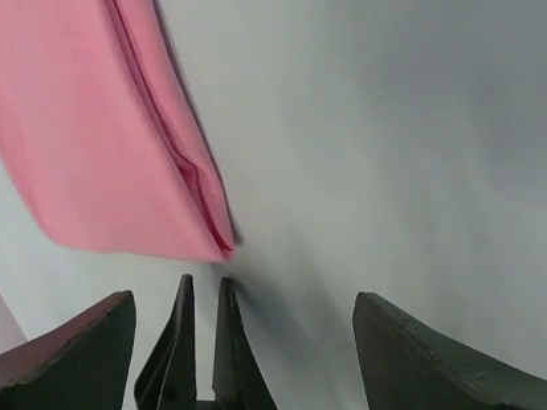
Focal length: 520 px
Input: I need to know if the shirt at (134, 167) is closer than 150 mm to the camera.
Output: Nope
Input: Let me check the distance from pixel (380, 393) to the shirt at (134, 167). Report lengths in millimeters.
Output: Looks like 214 mm.
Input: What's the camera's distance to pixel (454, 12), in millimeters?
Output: Roughly 167 mm from the viewpoint.
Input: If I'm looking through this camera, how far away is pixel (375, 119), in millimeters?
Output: Roughly 203 mm from the viewpoint.
